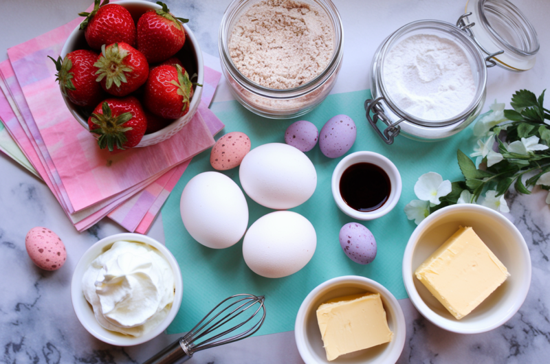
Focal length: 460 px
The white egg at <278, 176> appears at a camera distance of 33 cm.
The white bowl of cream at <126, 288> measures 8 cm across.
